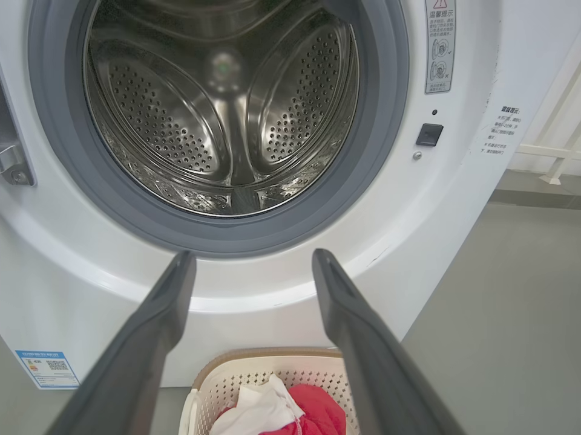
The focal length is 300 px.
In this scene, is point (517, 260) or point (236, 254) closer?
point (236, 254)

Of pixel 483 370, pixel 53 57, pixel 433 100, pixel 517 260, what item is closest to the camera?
pixel 53 57

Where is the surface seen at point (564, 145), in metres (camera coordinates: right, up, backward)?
(1.218, 0.323, -1.396)

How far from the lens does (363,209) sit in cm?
34.3

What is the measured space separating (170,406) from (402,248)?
0.42 meters

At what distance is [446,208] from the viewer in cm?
34.0

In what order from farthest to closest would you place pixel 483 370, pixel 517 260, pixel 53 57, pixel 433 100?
pixel 517 260, pixel 483 370, pixel 433 100, pixel 53 57

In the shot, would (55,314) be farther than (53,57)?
Yes

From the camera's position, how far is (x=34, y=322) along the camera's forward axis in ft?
1.08

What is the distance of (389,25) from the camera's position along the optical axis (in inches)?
9.38

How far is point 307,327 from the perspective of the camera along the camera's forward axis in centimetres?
41.8

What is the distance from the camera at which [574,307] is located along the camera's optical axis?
2.691ft

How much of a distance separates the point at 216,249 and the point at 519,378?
664 millimetres

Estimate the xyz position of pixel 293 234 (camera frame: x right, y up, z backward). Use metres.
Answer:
(0.003, -0.020, -0.343)

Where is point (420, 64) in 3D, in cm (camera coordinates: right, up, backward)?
(11.3, 13.4, -26.3)

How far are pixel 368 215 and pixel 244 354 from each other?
26.1cm

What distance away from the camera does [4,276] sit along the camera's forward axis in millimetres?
283

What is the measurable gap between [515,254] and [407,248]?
850 millimetres

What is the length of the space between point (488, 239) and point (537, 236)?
21.5 centimetres

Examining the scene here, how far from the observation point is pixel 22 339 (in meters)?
0.34

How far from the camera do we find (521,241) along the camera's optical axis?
3.488ft

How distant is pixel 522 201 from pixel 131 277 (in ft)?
4.99

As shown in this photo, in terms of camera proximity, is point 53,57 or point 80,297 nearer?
point 53,57
